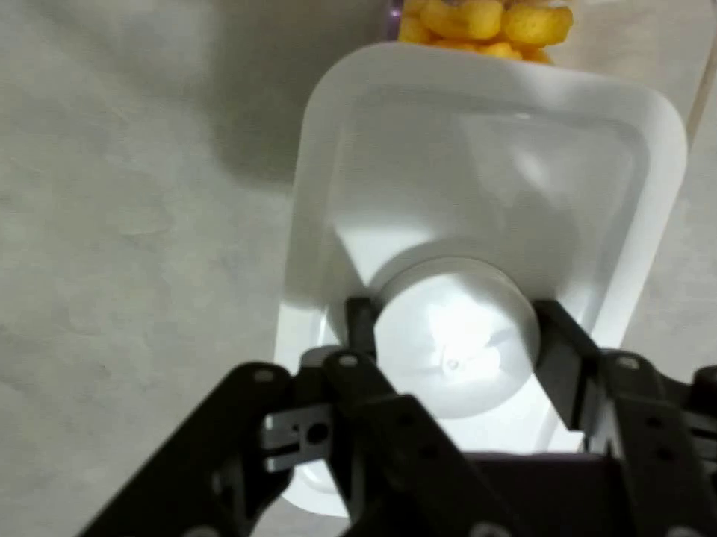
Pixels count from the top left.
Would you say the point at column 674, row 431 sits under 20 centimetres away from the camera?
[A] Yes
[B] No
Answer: [A]
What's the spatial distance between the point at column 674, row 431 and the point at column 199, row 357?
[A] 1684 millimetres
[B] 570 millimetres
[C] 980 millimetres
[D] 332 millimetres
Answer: [D]
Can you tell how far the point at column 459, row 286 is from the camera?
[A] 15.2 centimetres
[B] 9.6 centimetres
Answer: [A]
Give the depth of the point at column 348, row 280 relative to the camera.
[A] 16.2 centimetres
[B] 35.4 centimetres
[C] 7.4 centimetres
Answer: [A]
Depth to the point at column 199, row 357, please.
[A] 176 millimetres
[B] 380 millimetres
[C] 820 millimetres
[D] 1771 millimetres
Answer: [B]
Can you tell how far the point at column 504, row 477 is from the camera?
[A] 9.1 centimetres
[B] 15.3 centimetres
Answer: [A]
